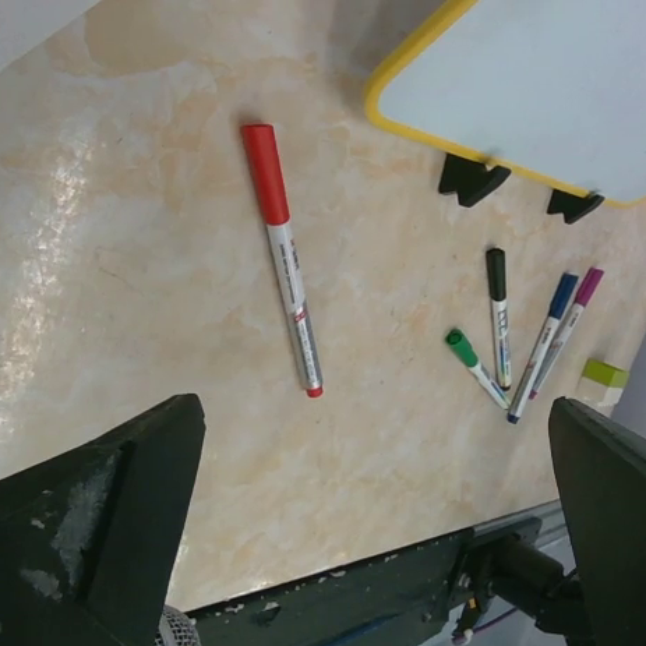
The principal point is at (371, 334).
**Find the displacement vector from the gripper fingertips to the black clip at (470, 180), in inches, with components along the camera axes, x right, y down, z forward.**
(2.1, -4.1, 7.1)

